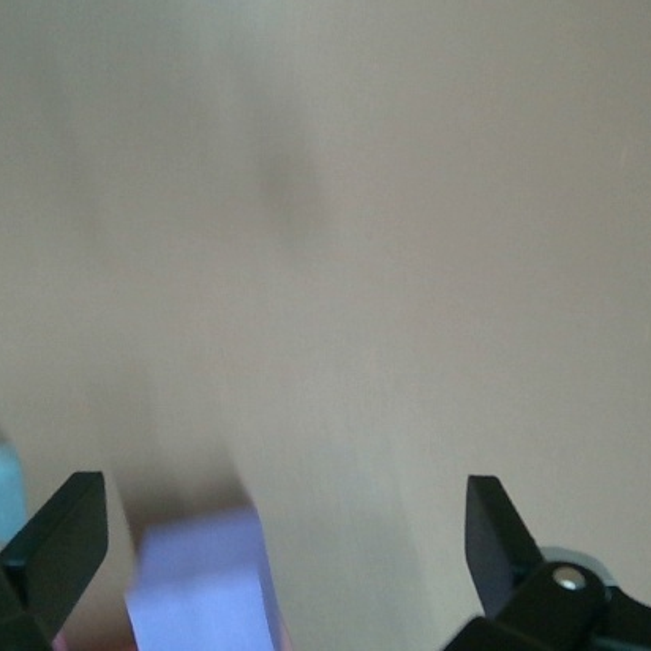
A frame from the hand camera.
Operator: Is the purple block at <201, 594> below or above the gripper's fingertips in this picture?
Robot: In the picture, the purple block at <201, 594> is below the gripper's fingertips.
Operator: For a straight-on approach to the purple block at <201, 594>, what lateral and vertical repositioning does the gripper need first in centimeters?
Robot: You'd go 4.2 centimetres to the left and 8.0 centimetres down.
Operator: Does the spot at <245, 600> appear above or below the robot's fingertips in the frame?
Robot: The spot at <245, 600> appears below the robot's fingertips in the frame.
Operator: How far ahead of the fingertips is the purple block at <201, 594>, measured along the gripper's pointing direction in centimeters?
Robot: 8.7 centimetres.
